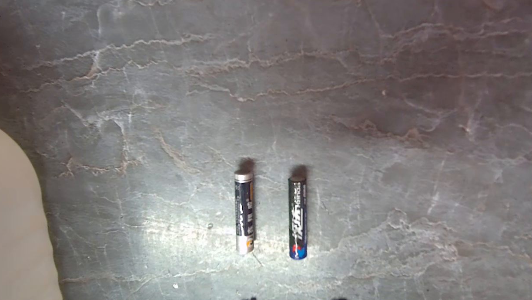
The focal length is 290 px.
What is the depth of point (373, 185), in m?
0.159
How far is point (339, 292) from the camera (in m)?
0.174
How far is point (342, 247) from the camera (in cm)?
16.8
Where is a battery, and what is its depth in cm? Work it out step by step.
Location: (243, 176)
Opposite edges: (243, 171), (246, 253)
Apparent span = √((246 - 243)² + (253 - 171)²) = 82 px
Actual span ≈ 4.3 cm
Distance from the camera = focal length · actual span / apparent span = 290 · 4.3 / 82 = 15.2 cm
